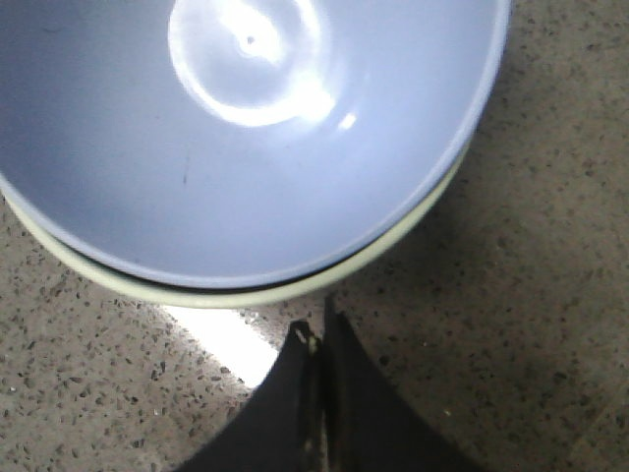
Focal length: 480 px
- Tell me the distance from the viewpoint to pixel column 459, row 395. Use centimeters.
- 15.8cm
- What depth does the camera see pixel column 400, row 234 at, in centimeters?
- 11.5cm
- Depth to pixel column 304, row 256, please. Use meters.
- 0.119m
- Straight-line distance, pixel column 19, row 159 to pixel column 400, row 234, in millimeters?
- 97mm
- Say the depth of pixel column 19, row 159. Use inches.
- 4.9in
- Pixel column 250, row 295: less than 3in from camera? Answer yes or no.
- no
